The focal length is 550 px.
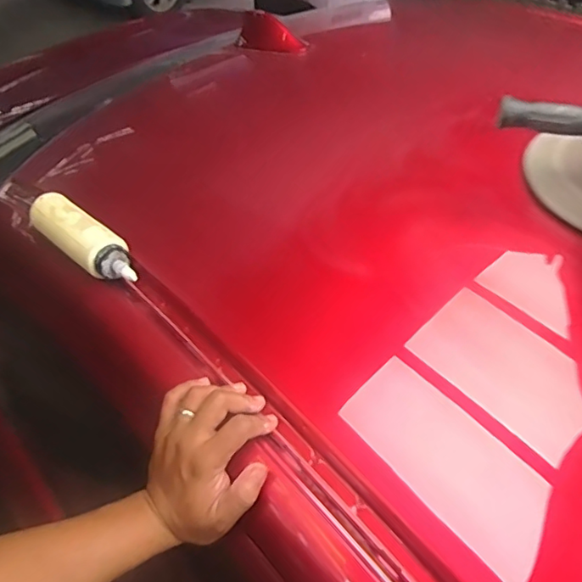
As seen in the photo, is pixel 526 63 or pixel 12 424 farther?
pixel 12 424

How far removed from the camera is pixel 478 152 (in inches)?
28.57

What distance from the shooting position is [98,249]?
636mm

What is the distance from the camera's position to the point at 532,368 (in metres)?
0.65

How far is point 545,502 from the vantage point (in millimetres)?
601

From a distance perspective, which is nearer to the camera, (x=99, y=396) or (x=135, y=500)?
(x=135, y=500)

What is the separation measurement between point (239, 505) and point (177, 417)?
10.1 centimetres

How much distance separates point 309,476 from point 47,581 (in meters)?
0.22

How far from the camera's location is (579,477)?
59.8 cm

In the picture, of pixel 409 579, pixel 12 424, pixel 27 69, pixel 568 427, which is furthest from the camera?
pixel 12 424

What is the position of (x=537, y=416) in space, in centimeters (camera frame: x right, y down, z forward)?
(28.5, 14.6, 63.6)

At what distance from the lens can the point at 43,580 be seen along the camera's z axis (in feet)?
1.37

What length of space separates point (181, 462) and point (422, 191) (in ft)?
1.44

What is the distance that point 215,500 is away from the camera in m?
0.47

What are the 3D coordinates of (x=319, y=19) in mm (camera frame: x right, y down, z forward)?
(73, -692, 1405)

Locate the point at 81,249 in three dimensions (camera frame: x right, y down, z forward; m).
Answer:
(-0.243, -0.048, 0.639)

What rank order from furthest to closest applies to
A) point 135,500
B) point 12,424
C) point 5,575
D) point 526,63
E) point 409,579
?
1. point 12,424
2. point 526,63
3. point 135,500
4. point 409,579
5. point 5,575

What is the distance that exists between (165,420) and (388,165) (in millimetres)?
426

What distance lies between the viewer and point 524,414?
64.0cm

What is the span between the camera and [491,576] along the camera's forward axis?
0.58 meters

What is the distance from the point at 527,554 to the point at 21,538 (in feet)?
1.61

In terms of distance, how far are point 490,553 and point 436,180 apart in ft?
1.44

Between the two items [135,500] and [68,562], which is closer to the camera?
[68,562]
